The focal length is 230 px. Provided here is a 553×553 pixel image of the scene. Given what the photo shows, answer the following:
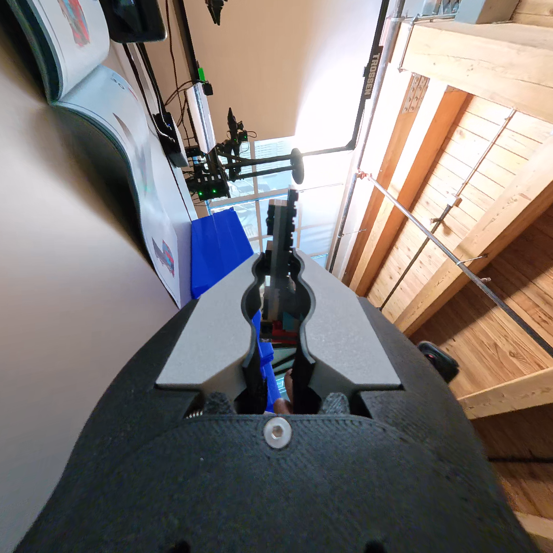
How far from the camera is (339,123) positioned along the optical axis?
107.74 inches

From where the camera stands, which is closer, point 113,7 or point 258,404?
point 258,404

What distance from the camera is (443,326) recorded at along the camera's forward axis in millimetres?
3191

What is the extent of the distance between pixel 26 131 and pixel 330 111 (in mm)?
3169

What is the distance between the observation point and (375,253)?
3.895m

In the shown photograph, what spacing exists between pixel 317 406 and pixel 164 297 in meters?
0.164

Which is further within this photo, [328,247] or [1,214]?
[328,247]

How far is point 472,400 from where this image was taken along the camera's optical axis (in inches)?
105.89

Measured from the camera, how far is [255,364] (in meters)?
0.079

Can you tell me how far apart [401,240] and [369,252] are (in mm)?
531

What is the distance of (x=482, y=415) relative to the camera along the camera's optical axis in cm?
259.9

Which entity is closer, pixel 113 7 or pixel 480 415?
pixel 113 7

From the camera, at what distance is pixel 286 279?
132mm

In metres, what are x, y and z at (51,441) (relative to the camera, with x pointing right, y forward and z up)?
(-0.070, 0.072, -0.052)

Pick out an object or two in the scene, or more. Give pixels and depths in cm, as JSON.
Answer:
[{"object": "lego model", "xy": [282, 233], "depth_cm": 12.6}, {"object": "booklet", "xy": [90, 98], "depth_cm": 13.4}, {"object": "blue bin", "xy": [218, 254], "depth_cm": 39.4}]

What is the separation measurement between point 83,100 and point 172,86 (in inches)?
95.50

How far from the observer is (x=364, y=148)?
279.3 cm

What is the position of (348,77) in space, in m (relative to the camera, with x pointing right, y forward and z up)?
(0.752, 2.418, 2.076)
